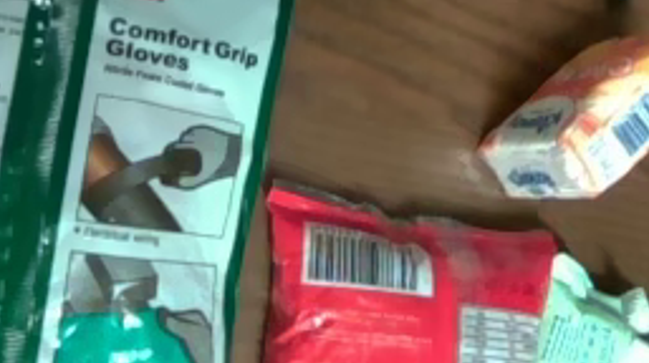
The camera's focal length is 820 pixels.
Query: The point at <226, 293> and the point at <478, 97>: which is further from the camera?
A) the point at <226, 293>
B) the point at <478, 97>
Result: B
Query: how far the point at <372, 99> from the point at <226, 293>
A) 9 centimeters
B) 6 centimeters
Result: A
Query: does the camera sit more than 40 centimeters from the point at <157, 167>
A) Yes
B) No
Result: B
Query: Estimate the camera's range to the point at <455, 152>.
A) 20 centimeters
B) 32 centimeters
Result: B
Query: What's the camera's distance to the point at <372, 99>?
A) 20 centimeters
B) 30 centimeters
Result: B
